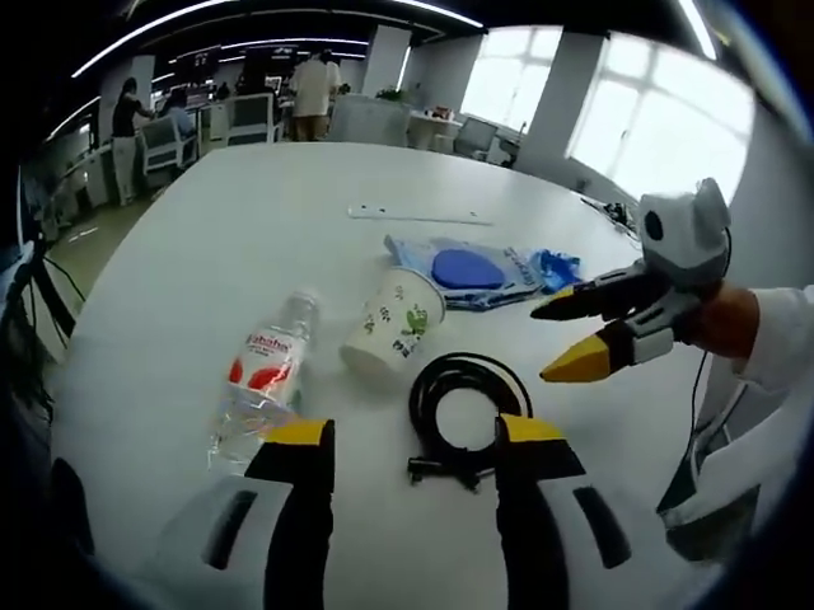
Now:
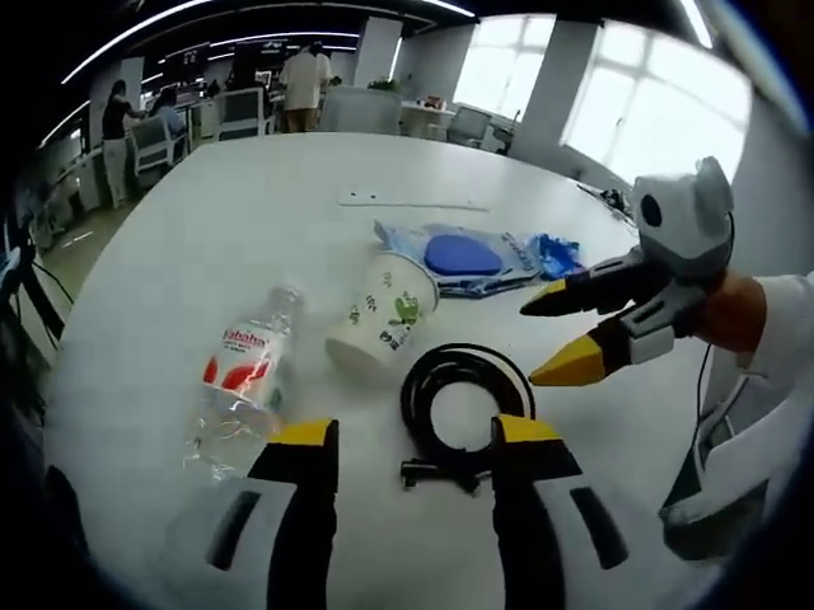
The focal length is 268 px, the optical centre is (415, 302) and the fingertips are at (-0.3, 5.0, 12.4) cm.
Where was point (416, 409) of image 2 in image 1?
[423, 411]
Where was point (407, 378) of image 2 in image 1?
[415, 382]
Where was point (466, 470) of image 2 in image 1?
[467, 468]
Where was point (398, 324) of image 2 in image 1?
[409, 334]
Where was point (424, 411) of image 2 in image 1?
[430, 413]
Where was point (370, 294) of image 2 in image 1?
[384, 306]
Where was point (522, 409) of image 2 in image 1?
[520, 414]
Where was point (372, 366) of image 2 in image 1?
[383, 371]
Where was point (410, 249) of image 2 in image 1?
[418, 263]
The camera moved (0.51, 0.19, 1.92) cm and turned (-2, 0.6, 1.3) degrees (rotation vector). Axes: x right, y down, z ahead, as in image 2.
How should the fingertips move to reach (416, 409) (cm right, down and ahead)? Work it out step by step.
Same point in image 1: (423, 411)
Lens distortion: small
Without the rotation = (423, 411) rotated by (2, -0.6, -1.3) degrees = (422, 400)
Shift in y = 400 - 409 = -9 px, too small to triangulate
Estimated depth ≈ 17.7 cm
Right of the camera ≈ 0.1 cm
Down from the camera ≈ 7.5 cm
Offset = (right, down, depth) - fingertips = (0.1, 7.5, 17.7) - (-0.3, 5.0, 12.4) = (0.4, 2.5, 5.3) cm
Would closing now pinch that exact spot? no
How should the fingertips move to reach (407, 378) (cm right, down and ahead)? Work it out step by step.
Same point in image 1: (415, 382)
Lens distortion: small
Without the rotation = (415, 382) rotated by (2, -0.6, -1.3) degrees = (414, 372)
Shift in x = 414 - 407 = 7 px, too small to triangulate
Estimated depth ≈ 19.3 cm
Right of the camera = (x - centre x) × depth / focal length = (407 - 415) × 19.3 / 268 = -0.6 cm
Down from the camera = (y - centre y) × depth / focal length = (378 - 302) × 19.3 / 268 = 5.5 cm
Offset = (right, down, depth) - fingertips = (-0.6, 5.5, 19.3) - (-0.3, 5.0, 12.4) = (-0.3, 0.5, 6.9) cm
Would closing now pinch that exact spot? no
